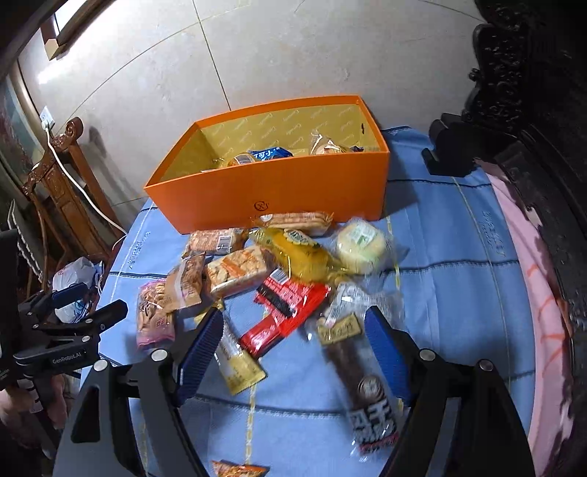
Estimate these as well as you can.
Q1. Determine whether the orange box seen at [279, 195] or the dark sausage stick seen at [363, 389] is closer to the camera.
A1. The dark sausage stick is closer.

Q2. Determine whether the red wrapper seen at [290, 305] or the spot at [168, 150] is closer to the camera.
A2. The red wrapper seen at [290, 305] is closer.

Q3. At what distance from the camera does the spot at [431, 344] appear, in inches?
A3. About 7.8 inches from the camera.

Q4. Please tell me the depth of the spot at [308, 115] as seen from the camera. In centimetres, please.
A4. Close to 37.1 centimetres.

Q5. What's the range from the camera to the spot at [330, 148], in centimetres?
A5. It's about 27.7 centimetres away.

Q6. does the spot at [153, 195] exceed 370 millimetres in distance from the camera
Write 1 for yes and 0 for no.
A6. 0

